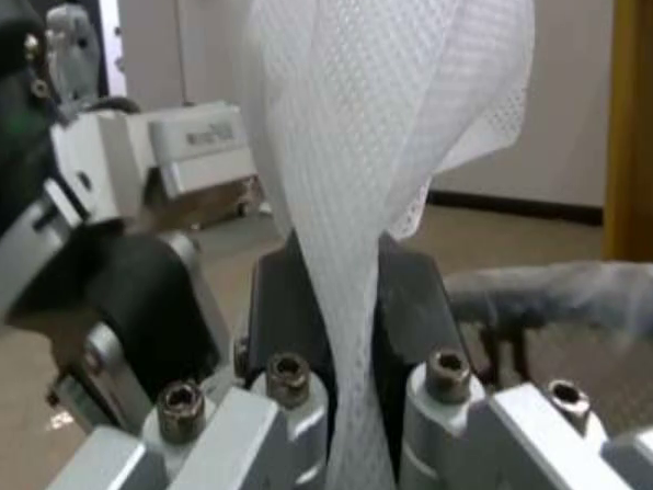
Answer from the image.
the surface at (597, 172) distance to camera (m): 1.7
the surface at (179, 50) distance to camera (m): 2.0
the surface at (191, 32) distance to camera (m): 2.1
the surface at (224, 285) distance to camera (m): 1.5
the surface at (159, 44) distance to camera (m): 2.1
